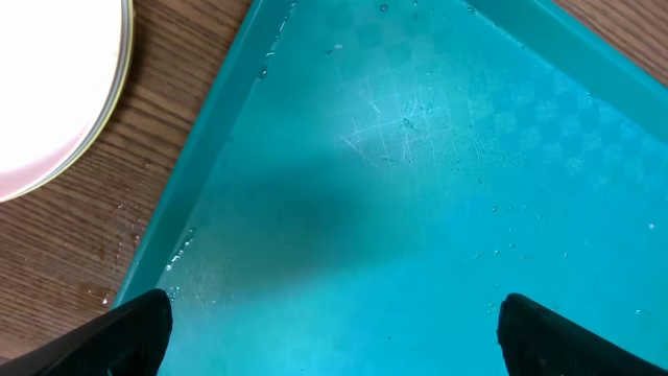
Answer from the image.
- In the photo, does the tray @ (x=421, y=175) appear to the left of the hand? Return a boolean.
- False
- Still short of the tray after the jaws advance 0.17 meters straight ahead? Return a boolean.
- False
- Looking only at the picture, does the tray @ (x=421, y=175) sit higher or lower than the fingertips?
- Higher
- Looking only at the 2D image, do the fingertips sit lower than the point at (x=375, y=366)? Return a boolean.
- False
